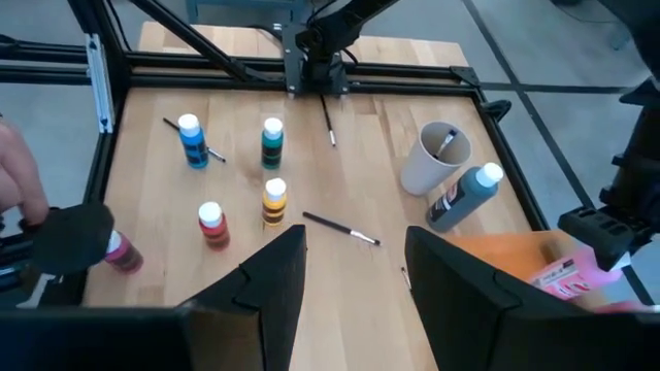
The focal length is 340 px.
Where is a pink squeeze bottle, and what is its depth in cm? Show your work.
Position in the image: (573, 276)
Edge pixels: (573, 253), (588, 291)
Apparent size = sqrt((588 - 573)^2 + (291 - 253)^2) = 41 px
Real size ≈ 5.1 cm
Depth = focal length * real size / apparent size = 340 * 5.1 / 41 = 42.3 cm
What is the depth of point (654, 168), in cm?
32.6
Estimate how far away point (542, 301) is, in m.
0.060
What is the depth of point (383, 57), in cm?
78.0
